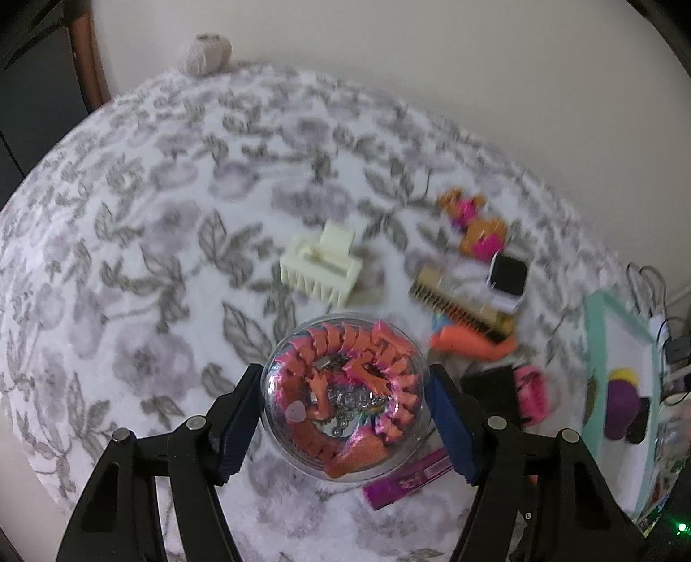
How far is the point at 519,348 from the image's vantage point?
0.675 ft

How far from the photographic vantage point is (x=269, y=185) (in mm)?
245

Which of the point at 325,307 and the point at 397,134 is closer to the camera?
the point at 325,307

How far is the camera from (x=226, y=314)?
18.2 centimetres

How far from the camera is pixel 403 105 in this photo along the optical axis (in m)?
0.372

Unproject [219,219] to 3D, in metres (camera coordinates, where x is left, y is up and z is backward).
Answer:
(0.109, 0.055, -0.218)

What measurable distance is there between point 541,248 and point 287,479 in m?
0.346

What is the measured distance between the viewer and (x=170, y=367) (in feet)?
0.514

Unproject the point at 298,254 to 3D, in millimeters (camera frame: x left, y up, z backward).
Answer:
(32, 19, -187)

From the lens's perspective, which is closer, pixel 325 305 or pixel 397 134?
pixel 325 305

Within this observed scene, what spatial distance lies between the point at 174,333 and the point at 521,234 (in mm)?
358

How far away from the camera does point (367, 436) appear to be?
0.089 m

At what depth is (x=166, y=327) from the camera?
0.169 m

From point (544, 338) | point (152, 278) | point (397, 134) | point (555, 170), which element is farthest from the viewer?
point (555, 170)

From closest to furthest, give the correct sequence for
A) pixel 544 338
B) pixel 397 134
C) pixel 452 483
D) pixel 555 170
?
pixel 452 483, pixel 544 338, pixel 397 134, pixel 555 170

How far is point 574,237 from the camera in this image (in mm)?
299

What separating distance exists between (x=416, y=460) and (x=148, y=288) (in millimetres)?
237

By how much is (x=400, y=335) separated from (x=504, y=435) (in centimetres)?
5.7

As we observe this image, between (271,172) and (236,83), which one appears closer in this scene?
(271,172)

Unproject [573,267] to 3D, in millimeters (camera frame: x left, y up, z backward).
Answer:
(-299, 22, -270)

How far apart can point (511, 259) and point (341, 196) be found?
0.160 metres

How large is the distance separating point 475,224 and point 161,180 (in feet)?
1.037

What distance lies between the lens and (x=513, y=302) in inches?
7.34
